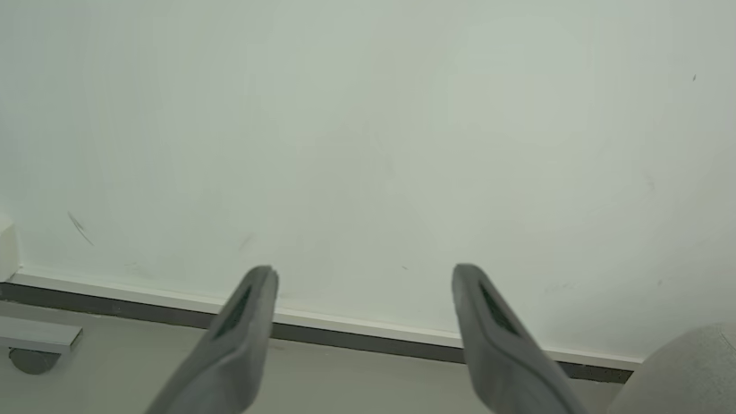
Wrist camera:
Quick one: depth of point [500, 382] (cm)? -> It's about 7.7cm away.
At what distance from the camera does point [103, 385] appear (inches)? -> The depth is 24.5in.
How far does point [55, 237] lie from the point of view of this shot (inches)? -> Maybe 27.0in.
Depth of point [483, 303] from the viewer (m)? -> It's roughly 0.089m from the lens.
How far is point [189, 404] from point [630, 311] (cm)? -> roughly 95.9cm
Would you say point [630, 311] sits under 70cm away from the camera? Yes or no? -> no
